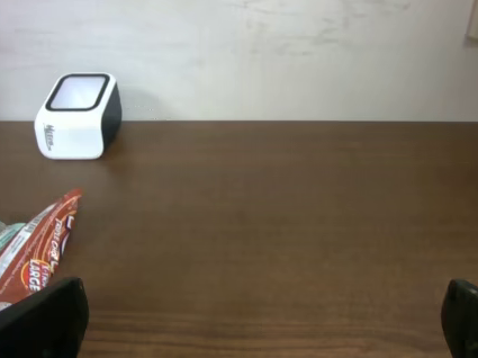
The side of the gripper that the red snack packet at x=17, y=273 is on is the left.
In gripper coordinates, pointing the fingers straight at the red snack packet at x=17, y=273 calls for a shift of 20.4 cm to the left and 13.6 cm down.
